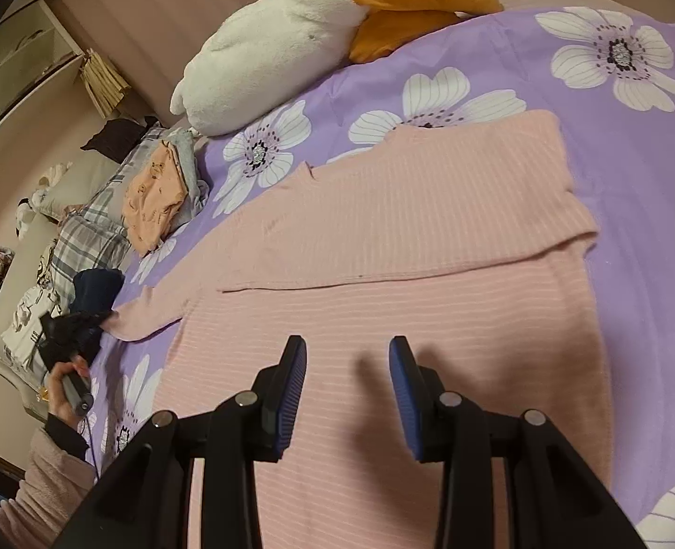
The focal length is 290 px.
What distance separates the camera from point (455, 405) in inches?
2.87

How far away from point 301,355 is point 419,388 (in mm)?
49

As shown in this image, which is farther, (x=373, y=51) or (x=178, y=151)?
(x=178, y=151)

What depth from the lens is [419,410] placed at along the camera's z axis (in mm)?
74

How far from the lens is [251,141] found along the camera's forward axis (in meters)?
0.469

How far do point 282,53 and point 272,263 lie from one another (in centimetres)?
32.0

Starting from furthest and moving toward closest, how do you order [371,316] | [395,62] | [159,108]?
[159,108], [395,62], [371,316]

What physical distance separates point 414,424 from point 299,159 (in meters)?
0.386

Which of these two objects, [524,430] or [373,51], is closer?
[524,430]

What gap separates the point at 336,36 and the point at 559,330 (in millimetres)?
443

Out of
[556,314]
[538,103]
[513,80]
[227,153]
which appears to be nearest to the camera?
[556,314]

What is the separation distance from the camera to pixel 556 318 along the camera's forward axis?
0.112 m

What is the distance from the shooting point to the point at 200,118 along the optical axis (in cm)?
46.6

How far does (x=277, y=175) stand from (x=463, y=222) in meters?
0.302

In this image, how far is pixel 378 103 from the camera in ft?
1.114

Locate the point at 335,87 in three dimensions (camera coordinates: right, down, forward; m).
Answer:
(-0.005, -0.271, 0.357)

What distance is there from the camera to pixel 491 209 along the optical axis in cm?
17.1

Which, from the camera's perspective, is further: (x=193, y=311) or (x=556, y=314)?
(x=193, y=311)

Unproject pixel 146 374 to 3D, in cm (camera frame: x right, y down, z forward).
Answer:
(-25.9, 13.5, 31.0)

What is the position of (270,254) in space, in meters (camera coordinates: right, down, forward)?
(-0.067, -0.020, 0.283)

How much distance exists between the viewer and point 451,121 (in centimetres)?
25.5

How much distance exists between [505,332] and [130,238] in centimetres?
78.2

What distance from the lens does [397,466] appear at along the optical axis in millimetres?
119
